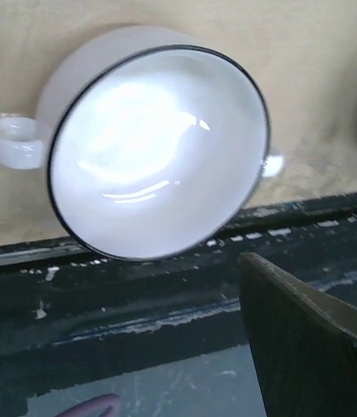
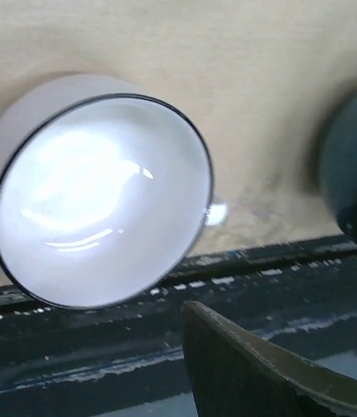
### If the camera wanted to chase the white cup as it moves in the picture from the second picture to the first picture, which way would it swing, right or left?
right

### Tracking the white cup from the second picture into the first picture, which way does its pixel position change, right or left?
right

